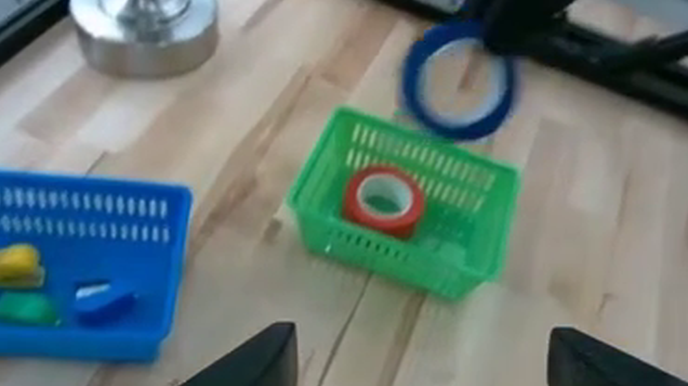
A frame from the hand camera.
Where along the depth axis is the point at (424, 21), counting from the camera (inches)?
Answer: 30.0 in.
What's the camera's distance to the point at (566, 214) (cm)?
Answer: 58.3 cm.
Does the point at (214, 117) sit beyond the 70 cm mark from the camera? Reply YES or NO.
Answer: NO.
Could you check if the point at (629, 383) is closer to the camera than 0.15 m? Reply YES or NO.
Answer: YES.
